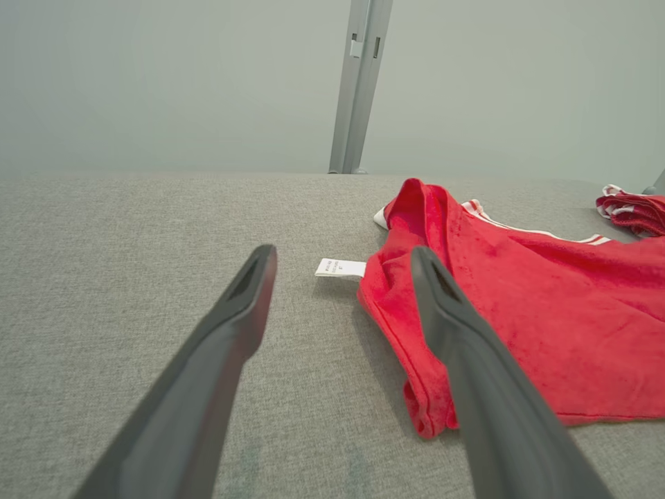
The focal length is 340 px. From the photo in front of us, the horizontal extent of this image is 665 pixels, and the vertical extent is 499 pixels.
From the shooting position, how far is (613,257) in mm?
272

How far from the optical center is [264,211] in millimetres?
310

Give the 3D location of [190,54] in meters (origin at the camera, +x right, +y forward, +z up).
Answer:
(-0.236, 0.538, 0.324)

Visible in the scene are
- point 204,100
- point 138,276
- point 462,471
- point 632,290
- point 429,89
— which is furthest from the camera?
point 429,89

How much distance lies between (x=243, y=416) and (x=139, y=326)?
8.2 cm

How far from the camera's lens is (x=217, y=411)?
67 mm

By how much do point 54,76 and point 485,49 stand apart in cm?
77.8

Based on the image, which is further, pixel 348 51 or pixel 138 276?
pixel 348 51

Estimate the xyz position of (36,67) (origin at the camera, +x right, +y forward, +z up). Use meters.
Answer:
(-0.465, 0.493, 0.286)

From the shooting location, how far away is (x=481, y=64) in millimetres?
673

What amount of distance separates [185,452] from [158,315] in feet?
0.539

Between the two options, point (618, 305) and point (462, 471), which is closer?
point (462, 471)

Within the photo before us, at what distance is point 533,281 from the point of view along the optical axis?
0.767 ft

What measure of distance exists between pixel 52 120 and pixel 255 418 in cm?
65.4

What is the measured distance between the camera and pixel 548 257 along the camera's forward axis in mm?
275

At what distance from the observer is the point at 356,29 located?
582 mm

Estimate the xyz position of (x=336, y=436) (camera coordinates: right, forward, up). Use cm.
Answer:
(0.2, 16.4, -9.0)

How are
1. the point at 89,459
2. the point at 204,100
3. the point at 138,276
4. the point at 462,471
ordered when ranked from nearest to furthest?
the point at 89,459
the point at 462,471
the point at 138,276
the point at 204,100

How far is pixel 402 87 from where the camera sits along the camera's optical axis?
66.7 cm

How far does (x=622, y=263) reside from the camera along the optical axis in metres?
0.269

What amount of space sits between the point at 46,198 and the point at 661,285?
0.527m

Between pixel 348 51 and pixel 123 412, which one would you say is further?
pixel 348 51
